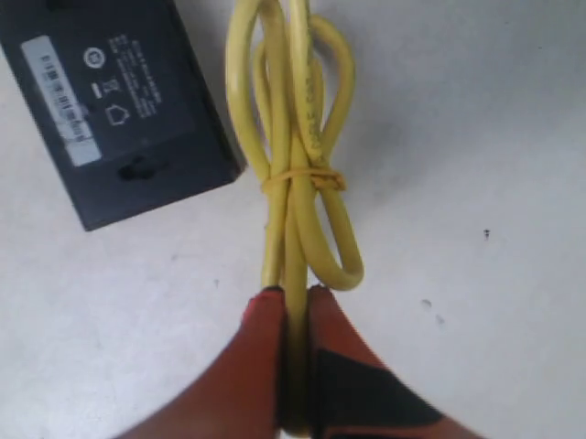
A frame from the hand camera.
Would the horizontal pixel coordinate of the centre be smaller than that of the box seen at (137, 119)?
a. no
b. yes

a.

Which of the image's two halves, right or left, should you print if you want the part of the box seen at (137, 119) in the print?
a. left
b. right

a.

With pixel x increasing to the right, is the white label seen at (60, 101)'s x-coordinate minus the image centre's x negative or positive?
a. negative
b. positive

a.

